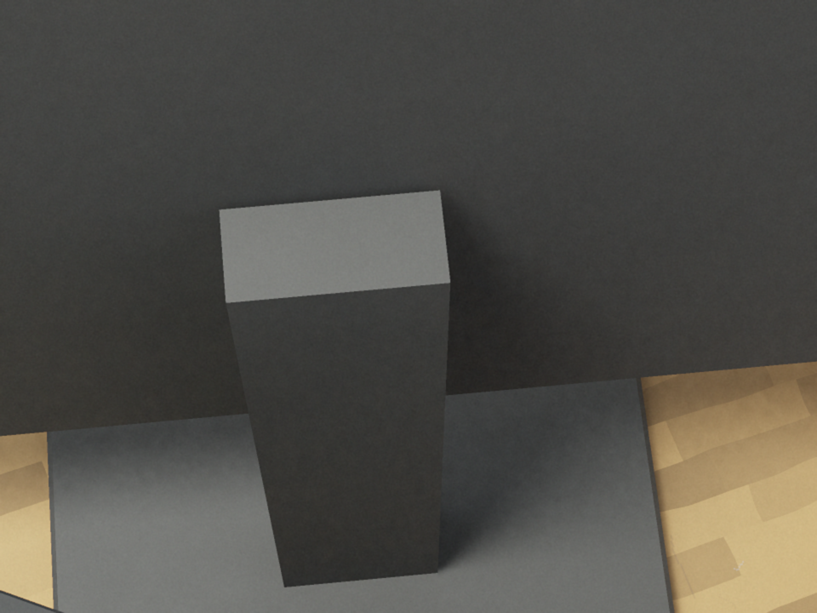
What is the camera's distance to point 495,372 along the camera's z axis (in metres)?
0.68

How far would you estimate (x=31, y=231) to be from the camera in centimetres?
55.5

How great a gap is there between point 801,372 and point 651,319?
195 mm

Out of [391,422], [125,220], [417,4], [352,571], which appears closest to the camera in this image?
[417,4]

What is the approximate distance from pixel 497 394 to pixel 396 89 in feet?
1.07

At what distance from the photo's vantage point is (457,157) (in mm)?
539

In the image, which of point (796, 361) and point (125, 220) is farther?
point (796, 361)

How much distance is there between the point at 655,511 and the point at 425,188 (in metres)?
0.28

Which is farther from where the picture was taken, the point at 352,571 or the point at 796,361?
the point at 352,571

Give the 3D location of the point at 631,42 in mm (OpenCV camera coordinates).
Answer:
(50, -59, 493)

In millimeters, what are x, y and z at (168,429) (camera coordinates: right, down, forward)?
(-88, 45, 814)

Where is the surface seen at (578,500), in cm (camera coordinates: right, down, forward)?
(6.1, 7.0, 80.3)

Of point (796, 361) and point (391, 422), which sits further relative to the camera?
point (796, 361)

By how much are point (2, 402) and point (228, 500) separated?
15.5 cm

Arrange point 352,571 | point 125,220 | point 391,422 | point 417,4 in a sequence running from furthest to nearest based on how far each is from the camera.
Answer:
1. point 352,571
2. point 391,422
3. point 125,220
4. point 417,4

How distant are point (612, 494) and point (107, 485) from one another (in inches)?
7.21

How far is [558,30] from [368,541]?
0.30 m

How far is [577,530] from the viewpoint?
0.80 m

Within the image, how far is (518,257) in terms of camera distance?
601 mm

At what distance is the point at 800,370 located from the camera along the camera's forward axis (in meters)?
0.83

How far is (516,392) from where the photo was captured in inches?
32.24

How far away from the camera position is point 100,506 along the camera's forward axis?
2.634ft

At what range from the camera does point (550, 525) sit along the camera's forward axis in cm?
80.0
